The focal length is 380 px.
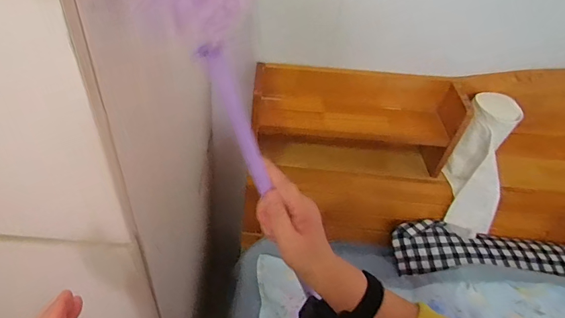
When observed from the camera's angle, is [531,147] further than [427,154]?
Yes

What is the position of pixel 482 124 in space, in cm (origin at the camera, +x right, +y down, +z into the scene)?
(39.9, -7.1, 82.5)

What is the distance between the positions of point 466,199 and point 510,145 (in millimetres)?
226

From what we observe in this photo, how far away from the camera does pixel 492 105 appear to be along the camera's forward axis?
803 millimetres

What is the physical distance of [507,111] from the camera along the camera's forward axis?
2.646 ft

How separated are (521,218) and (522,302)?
0.881ft

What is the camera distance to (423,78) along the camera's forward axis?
835 millimetres

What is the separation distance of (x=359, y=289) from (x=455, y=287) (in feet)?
1.61

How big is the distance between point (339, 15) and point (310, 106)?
0.669 ft

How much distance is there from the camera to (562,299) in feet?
2.65

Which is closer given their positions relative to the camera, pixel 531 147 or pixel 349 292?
pixel 349 292

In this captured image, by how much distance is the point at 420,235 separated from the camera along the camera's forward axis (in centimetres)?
92.2

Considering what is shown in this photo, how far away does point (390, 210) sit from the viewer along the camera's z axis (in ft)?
3.04

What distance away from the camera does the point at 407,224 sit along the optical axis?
91.9 centimetres

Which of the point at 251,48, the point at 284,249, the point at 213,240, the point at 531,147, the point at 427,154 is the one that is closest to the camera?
the point at 284,249

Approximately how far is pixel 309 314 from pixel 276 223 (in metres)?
0.15

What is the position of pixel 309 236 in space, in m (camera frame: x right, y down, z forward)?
(0.027, 0.084, 0.417)

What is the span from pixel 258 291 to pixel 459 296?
0.41 meters

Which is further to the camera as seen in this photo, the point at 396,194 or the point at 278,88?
the point at 396,194

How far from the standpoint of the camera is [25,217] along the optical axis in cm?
59.0

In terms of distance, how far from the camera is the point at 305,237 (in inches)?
16.37

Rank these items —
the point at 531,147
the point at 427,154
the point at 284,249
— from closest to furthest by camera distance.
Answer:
the point at 284,249 < the point at 427,154 < the point at 531,147

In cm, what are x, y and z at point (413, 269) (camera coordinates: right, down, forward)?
(29.7, 25.5, 92.2)
